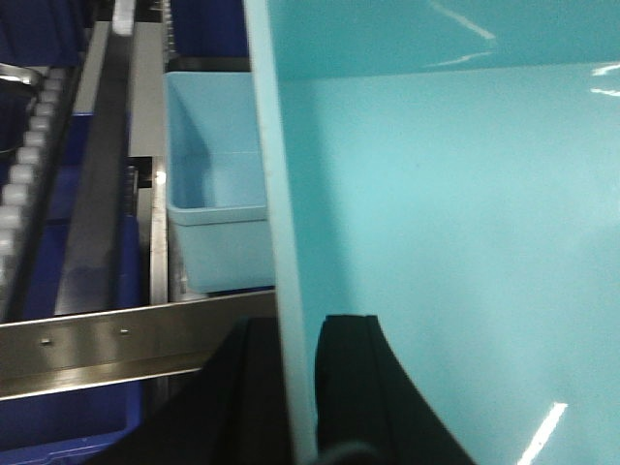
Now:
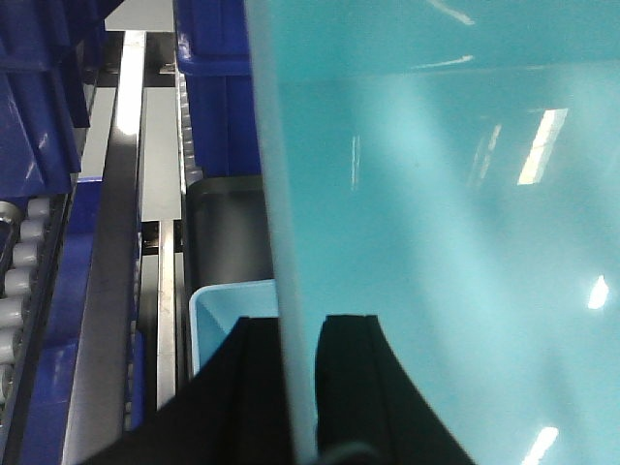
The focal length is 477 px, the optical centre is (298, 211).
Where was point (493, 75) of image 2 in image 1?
[491, 69]
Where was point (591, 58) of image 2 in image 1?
[588, 53]
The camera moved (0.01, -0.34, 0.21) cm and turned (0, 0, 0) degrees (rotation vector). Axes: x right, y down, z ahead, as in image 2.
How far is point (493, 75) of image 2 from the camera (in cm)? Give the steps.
In image 1: (491, 69)
Lens distortion: small
With the camera's turn undone = (491, 69) rotated by (0, 0, 0) degrees = (491, 69)
Parallax in y = 69 − 75 = -6 px, too small to triangulate
Depth ≈ 23.7 cm
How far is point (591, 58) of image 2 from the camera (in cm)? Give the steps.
In image 1: (588, 53)
Lens distortion: small
With the camera's turn undone = (588, 53) rotated by (0, 0, 0) degrees = (588, 53)
Parallax in y = 53 − 58 = -5 px, too small to triangulate
Depth ≈ 23.9 cm
